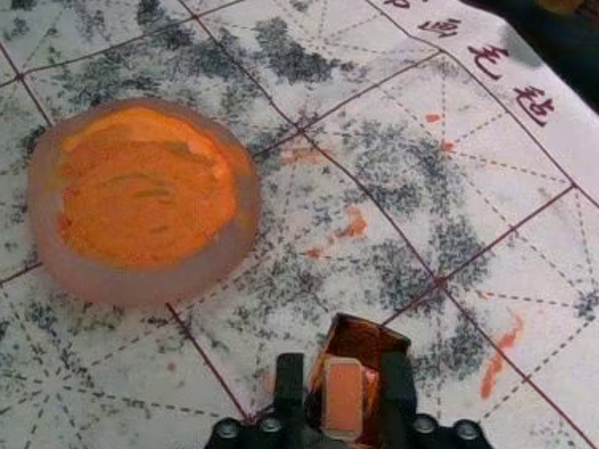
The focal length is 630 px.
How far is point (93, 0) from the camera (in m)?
0.346
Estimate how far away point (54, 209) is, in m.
0.246
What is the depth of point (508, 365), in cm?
24.8
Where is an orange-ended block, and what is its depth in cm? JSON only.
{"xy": [343, 373], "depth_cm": 15.2}
